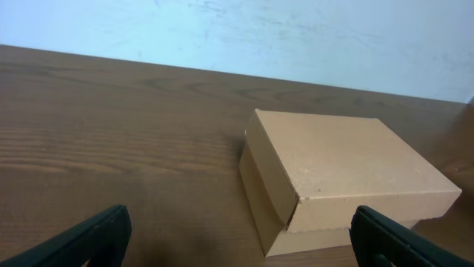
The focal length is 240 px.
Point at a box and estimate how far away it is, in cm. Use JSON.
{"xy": [326, 164], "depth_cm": 23.1}
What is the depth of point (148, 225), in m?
0.250
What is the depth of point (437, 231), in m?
0.335
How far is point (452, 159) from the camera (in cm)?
52.0
